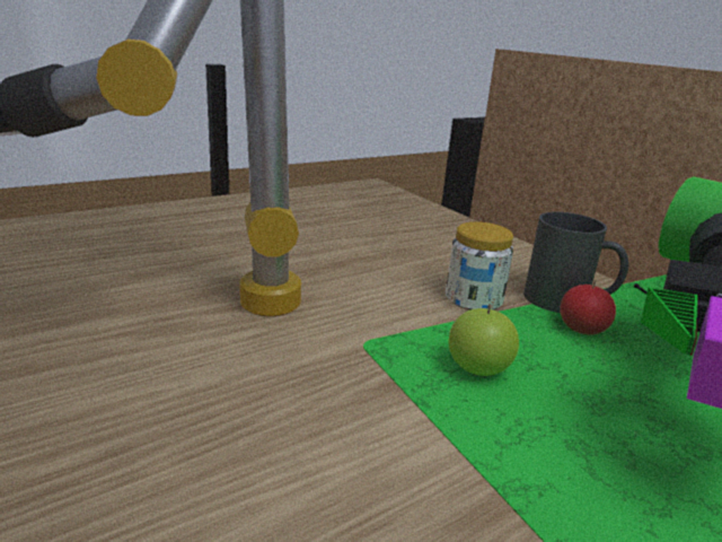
Q: Need the farther of the mug located at (568,258) and the spot at (230,359) from the camera.
A: The mug located at (568,258)
Q: Depth-wise, how much farther is the spot at (517,260) than the jar located at (480,265), in inches?
A: 8.0 inches
Q: Looking at this photo, would you say the spot at (452,252) is nearer to the camera than the spot at (146,7)? Return a boolean.
A: False
Q: Is the camera closer to the spot at (675,323) than to the spot at (463,330)? Return a boolean.
A: True
Q: How far into the scene is the spot at (17,519), counting from the camera, in inches?
A: 15.2 inches
